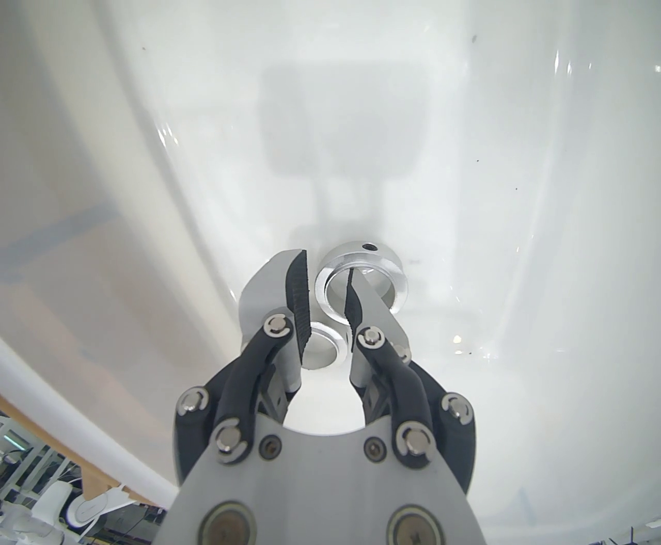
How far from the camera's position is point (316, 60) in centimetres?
9.2

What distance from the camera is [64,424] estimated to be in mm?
72

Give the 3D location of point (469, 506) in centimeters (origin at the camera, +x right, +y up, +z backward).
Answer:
(3.1, -4.9, -4.8)

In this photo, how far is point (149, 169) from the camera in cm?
12.4

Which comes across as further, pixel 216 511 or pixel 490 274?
pixel 490 274

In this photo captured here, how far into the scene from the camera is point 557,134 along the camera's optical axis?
0.307 ft

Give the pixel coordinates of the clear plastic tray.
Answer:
(465, 156)

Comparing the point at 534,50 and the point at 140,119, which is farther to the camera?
the point at 140,119

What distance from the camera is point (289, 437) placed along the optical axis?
0.06 metres

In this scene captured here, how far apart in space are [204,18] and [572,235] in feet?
0.62

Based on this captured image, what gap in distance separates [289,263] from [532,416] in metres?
0.25

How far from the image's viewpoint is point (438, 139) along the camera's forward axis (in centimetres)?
10.1

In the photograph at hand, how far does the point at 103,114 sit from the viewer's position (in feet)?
0.37

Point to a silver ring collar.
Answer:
(362, 262)

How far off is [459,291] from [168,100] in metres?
0.17

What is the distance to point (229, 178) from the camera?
12.1 cm

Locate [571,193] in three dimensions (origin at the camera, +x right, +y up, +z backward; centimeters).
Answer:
(11.3, 3.7, -10.5)

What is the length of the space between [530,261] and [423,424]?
114mm

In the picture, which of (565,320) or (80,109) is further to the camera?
(565,320)
